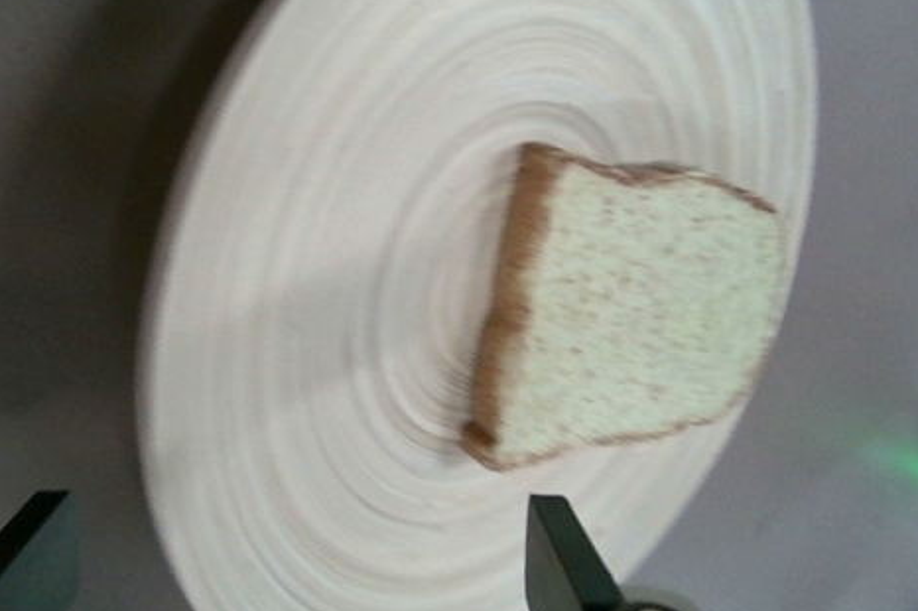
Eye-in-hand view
Compute the distance along the gripper's forward axis from the finger tips to the plate seen at <365, 361>. 0.086 m
how far should the hand go to the side and up or down to be in front of the plate seen at <365, 361> right: 0.015 m, up: 0.019 m
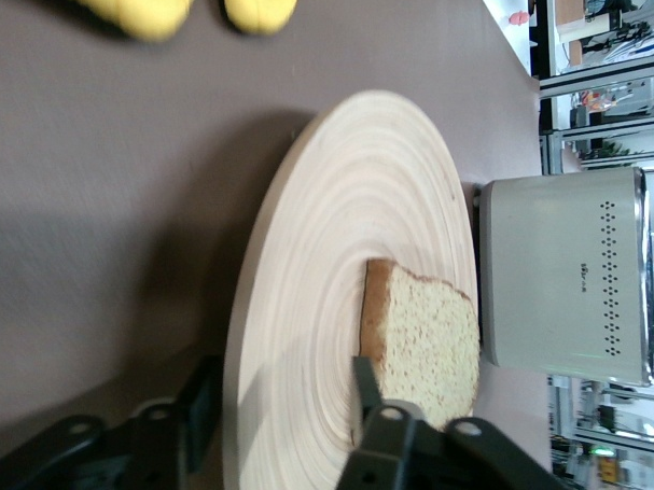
Compute the distance along the gripper's forward axis from the finger tips to the bread seen at <428, 339>. 0.119 m
